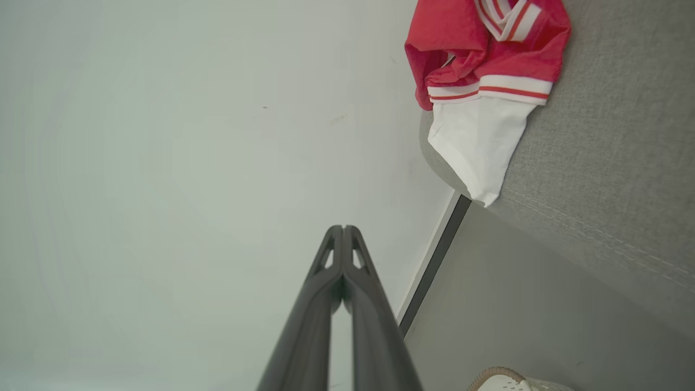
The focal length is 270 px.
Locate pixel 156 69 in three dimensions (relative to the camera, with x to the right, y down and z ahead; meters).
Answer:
(-0.408, -0.269, 0.573)

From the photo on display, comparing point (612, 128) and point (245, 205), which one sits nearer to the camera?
point (612, 128)

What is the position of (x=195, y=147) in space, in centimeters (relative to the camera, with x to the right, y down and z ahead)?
(-35.7, -11.2, 62.6)

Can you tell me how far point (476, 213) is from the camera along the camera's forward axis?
760 mm

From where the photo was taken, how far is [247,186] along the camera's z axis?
66.6cm

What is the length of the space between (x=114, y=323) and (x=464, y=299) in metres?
1.010

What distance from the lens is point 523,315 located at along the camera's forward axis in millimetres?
533

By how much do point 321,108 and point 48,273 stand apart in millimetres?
848

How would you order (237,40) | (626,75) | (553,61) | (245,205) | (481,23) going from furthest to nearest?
(245,205) → (237,40) → (481,23) → (553,61) → (626,75)

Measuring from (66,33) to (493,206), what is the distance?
33.27 inches

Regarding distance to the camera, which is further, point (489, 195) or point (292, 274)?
point (292, 274)

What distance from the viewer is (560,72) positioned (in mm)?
189

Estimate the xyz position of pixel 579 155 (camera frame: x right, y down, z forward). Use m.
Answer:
(0.153, -0.027, 0.174)

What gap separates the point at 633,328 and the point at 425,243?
46.8 centimetres

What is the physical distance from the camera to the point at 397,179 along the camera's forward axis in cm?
71.0

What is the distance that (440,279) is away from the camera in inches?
32.55

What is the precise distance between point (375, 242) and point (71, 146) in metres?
0.766

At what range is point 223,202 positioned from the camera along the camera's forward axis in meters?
0.670

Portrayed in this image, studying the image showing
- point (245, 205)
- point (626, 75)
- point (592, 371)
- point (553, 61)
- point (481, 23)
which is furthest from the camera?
point (245, 205)

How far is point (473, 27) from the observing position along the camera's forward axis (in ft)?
0.784

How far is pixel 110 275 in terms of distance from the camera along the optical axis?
682 mm

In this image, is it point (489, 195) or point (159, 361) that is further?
point (159, 361)

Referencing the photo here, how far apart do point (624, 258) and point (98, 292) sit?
3.416ft
